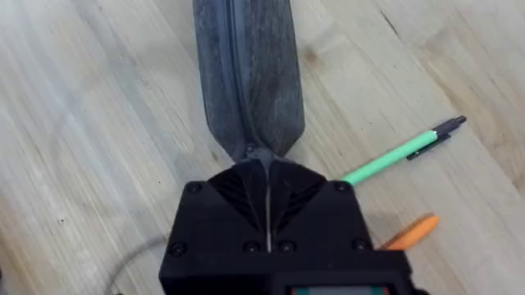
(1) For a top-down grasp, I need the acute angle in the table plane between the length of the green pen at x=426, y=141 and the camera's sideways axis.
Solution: Roughly 28°.
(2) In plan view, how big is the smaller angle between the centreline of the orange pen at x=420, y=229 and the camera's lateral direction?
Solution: Roughly 33°.
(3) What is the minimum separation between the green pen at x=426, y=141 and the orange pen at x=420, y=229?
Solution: Roughly 4.8 centimeters.
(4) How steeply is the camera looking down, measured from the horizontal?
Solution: Roughly 81°.
